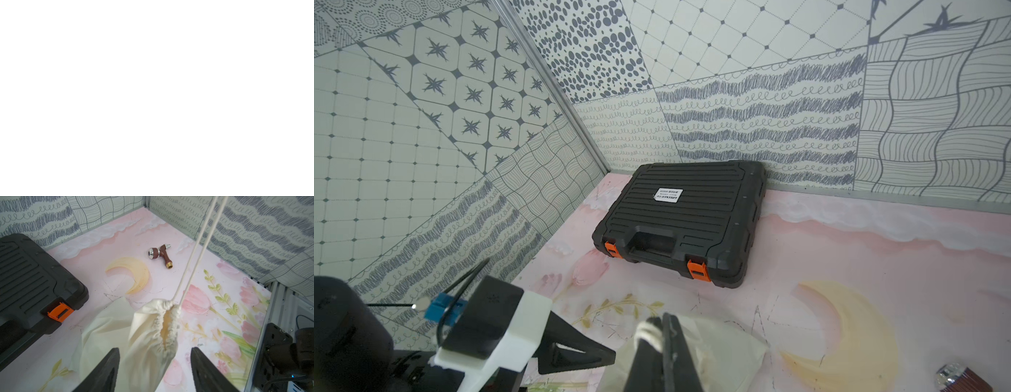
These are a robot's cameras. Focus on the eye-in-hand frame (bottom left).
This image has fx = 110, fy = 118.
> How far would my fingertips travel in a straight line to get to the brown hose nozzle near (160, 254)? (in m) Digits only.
0.382
